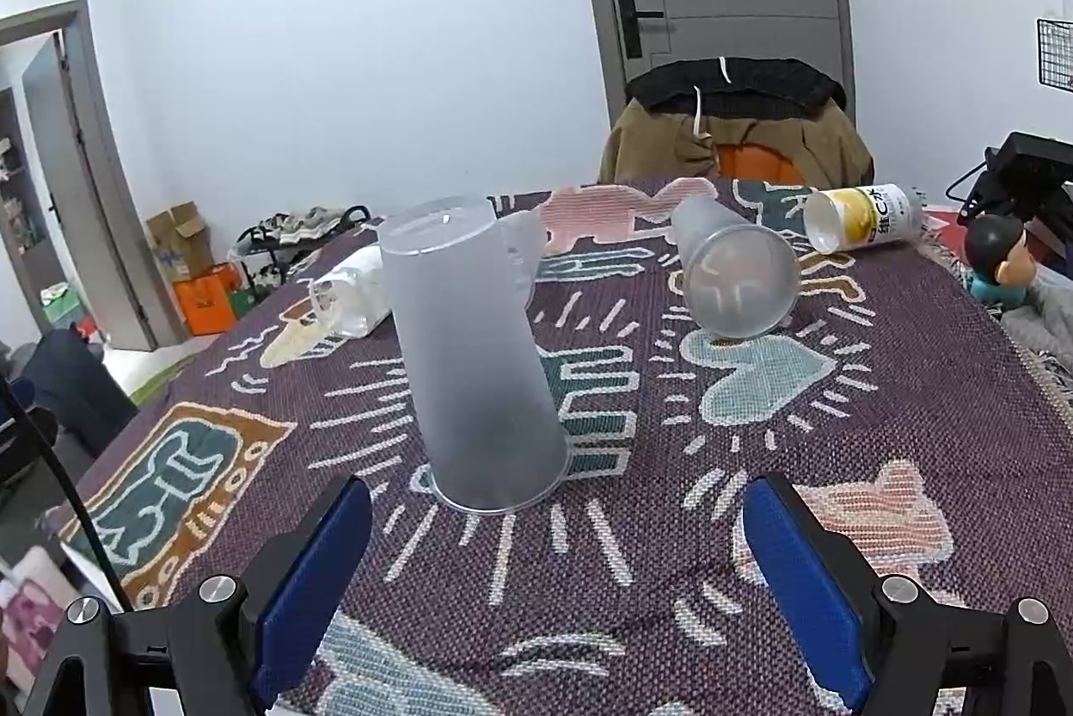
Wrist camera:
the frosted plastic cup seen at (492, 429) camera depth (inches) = 10
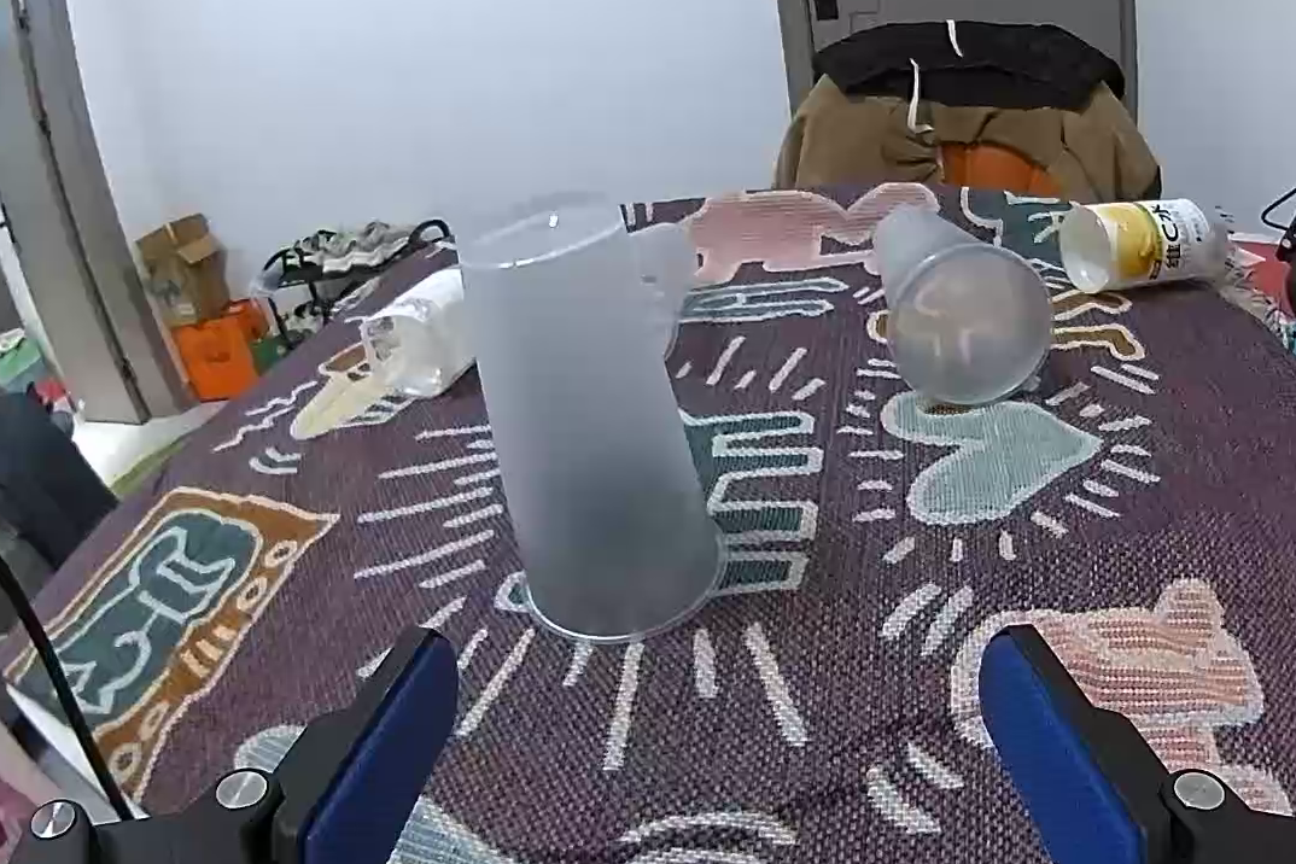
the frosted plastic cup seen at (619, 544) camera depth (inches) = 10
